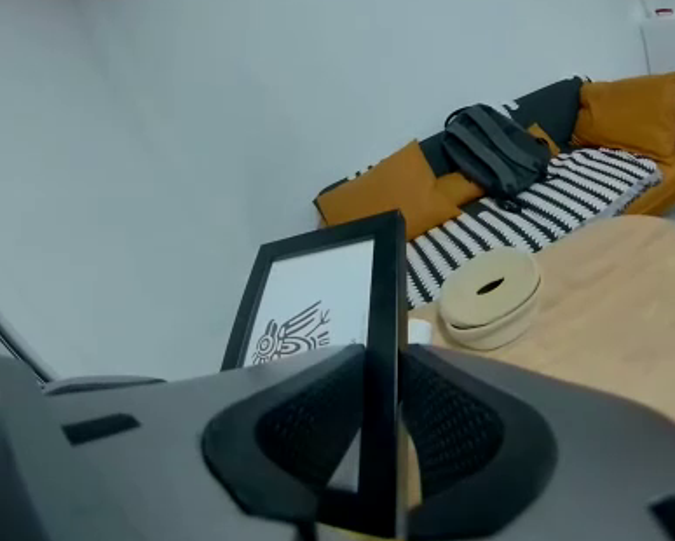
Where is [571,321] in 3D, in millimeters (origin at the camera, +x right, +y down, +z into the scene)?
(443, 122, 397)

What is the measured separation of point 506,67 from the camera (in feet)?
2.634

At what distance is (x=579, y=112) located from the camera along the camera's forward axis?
75.6cm

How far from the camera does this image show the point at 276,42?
881 mm

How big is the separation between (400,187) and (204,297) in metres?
1.139

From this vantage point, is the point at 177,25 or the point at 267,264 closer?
the point at 267,264

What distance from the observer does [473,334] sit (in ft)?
1.486

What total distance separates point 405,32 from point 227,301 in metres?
1.586

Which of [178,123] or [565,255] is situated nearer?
[565,255]

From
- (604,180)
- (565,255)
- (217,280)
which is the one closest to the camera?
(565,255)

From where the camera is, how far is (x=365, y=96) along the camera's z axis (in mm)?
981

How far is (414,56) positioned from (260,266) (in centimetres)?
118.0

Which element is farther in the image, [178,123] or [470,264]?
[178,123]

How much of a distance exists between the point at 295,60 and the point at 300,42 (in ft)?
0.263

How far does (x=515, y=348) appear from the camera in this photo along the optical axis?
444 mm

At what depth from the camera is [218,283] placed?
149.9 centimetres

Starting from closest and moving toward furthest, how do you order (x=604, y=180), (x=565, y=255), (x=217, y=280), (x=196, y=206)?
1. (x=565, y=255)
2. (x=604, y=180)
3. (x=196, y=206)
4. (x=217, y=280)

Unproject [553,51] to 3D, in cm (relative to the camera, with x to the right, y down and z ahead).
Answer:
(99.5, -99.8, 70.0)

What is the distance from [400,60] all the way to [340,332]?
120.1 cm

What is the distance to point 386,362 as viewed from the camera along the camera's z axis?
0.120 metres

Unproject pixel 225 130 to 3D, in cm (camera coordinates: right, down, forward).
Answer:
(-56.1, -64.8, 112.8)

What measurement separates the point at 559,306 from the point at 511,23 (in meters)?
1.231

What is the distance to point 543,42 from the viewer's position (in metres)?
0.690
